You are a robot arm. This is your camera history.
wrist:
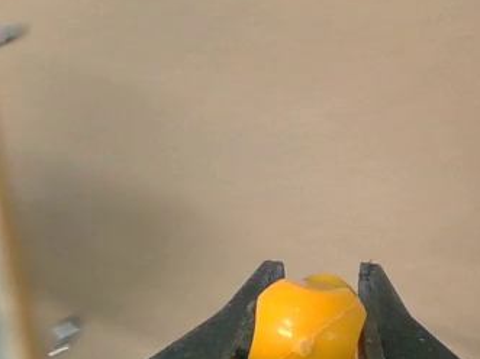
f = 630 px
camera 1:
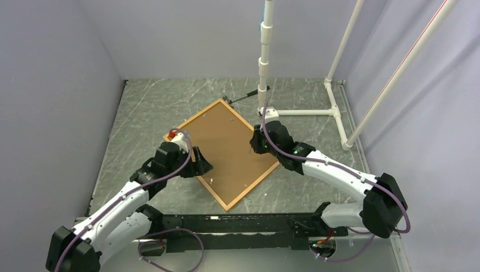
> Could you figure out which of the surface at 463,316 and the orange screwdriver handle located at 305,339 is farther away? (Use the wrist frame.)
The surface at 463,316.
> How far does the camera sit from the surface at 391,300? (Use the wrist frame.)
0.112 metres.
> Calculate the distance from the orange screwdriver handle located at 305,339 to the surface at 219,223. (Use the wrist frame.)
0.218 metres.
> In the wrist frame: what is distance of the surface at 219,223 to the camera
0.310 metres.
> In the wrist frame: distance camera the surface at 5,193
0.366 metres.
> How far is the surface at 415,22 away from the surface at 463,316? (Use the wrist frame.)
0.135 metres.
